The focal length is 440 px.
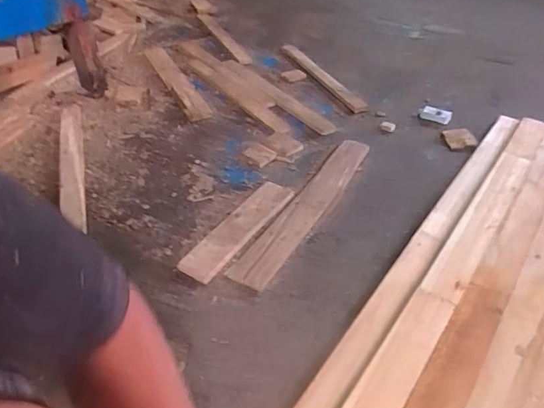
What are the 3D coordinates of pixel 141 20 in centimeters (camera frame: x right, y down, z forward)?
(-53.5, -75.3, 187.8)

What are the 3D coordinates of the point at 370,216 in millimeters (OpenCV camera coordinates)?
(200, 25, 875)

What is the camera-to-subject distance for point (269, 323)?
674 millimetres

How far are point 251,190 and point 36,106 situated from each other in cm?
75.2

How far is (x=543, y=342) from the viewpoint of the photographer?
23.51 inches

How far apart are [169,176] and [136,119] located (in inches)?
12.34

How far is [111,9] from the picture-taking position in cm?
207.8

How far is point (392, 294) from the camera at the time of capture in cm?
66.5

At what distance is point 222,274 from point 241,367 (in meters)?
0.175

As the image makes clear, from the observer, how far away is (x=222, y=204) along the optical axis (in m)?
0.896

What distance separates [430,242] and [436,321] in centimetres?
18.1

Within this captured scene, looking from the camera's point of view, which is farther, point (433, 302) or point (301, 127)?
point (301, 127)

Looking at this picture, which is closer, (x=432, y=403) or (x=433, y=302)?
(x=432, y=403)

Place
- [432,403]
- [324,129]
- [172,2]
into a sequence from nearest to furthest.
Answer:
[432,403] < [324,129] < [172,2]

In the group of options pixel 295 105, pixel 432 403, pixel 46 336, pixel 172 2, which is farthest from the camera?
pixel 172 2

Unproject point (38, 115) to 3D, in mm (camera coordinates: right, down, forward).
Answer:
(-633, -241, 1253)

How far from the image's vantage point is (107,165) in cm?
103.5

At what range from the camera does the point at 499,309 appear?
64.4 cm

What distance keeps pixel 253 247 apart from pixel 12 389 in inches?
21.23

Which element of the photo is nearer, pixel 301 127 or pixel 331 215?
pixel 331 215

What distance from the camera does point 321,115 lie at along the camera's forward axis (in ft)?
3.864

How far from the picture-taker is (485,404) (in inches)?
20.62

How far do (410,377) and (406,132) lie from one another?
714 millimetres
